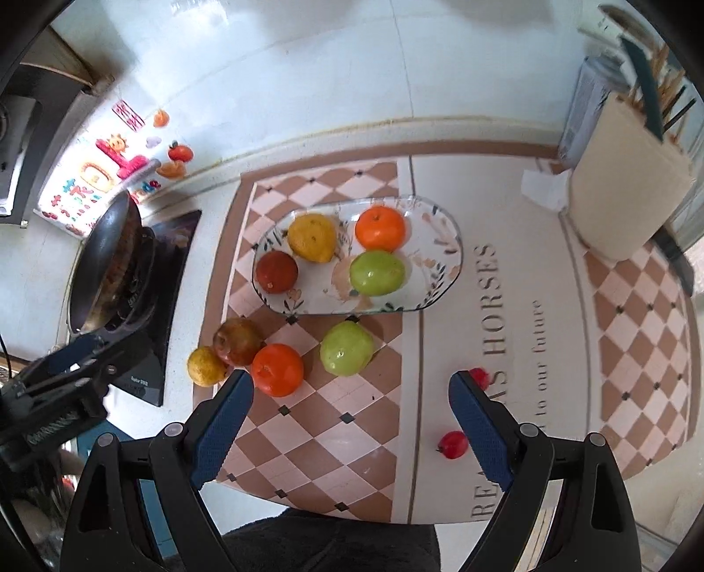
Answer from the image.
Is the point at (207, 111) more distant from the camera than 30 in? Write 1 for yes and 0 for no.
0
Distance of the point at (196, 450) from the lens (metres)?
0.062
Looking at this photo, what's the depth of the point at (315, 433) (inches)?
11.8
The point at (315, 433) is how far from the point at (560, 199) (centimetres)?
46.0
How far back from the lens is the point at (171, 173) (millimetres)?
461
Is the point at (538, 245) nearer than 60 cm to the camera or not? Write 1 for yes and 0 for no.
1
